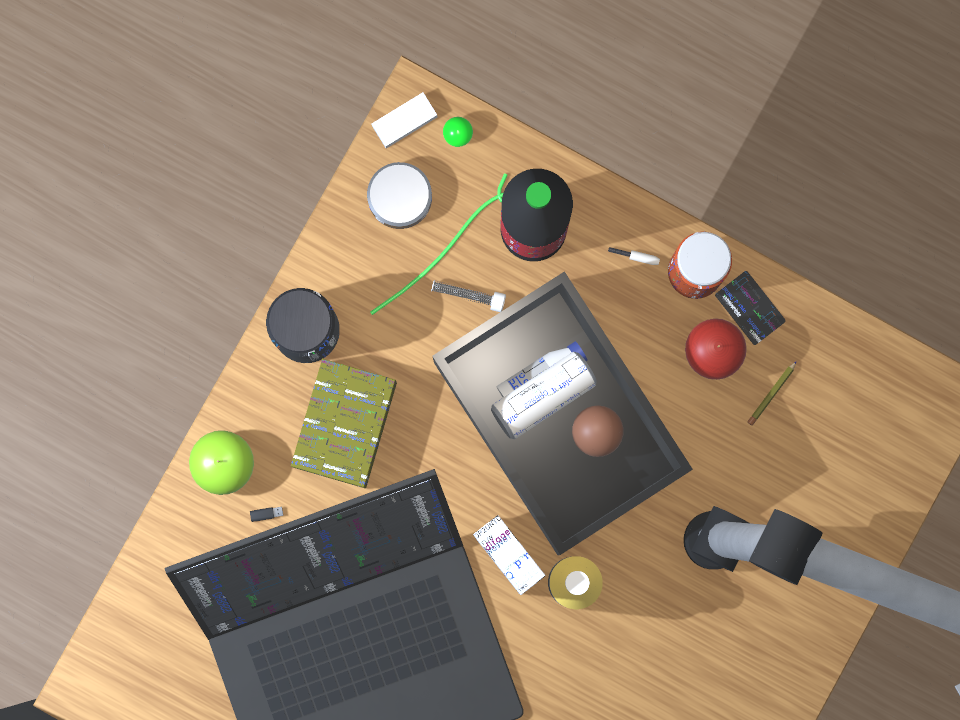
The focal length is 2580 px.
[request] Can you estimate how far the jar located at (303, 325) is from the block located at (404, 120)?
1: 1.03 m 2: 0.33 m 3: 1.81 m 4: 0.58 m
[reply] 2
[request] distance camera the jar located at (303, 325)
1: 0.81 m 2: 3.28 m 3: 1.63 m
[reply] 2
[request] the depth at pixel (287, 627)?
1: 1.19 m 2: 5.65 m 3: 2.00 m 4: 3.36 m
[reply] 4
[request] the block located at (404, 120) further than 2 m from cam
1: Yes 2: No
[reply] 1
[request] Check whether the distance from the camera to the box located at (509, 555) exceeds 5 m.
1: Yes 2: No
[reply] 2
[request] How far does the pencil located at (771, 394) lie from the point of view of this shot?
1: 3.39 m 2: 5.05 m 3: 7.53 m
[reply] 1
